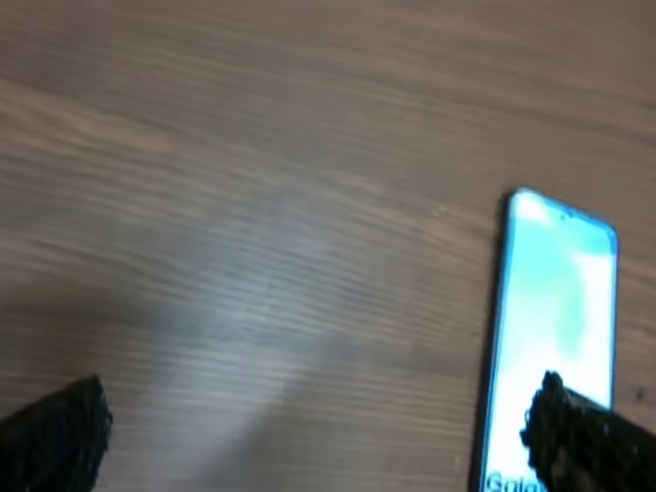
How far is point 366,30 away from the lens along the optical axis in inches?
8.89

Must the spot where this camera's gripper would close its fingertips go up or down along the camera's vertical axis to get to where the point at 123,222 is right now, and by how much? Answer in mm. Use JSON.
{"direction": "up", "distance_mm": 43}

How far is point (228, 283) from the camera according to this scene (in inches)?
6.83

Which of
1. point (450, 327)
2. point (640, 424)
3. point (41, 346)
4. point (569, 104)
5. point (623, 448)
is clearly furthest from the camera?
point (569, 104)

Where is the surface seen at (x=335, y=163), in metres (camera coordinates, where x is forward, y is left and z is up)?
(0.203, -0.003, 0.038)

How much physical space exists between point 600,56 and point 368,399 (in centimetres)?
27.6

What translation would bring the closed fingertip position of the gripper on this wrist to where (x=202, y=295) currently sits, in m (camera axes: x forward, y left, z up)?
(0.074, 0.047, 0.015)

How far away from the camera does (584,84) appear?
0.282 metres

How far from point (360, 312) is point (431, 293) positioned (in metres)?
0.038

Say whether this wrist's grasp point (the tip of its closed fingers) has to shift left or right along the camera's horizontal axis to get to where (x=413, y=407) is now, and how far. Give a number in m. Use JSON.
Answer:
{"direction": "right", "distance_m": 0.038}

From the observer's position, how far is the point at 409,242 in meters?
0.208

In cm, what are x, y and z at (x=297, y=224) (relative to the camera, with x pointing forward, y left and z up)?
(18.9, 1.3, 0.9)

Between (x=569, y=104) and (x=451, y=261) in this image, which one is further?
(x=569, y=104)

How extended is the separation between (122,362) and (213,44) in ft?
0.446

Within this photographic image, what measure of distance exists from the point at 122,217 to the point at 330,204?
84 millimetres

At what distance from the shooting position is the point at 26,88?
0.530 ft

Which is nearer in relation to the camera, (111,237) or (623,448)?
(623,448)

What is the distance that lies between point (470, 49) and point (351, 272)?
0.152 metres

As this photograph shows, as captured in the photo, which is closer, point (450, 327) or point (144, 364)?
point (144, 364)

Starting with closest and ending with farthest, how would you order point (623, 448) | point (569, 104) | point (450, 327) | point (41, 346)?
1. point (623, 448)
2. point (41, 346)
3. point (450, 327)
4. point (569, 104)

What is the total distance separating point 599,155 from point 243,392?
9.90 inches

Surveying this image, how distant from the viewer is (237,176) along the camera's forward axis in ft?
0.604

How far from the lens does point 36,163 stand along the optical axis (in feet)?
0.516

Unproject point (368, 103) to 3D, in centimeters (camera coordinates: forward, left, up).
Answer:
(21.6, -2.0, 6.9)

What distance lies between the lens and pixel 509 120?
0.250 meters

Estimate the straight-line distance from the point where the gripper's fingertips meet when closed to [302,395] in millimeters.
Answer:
84

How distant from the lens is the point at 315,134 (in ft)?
0.662
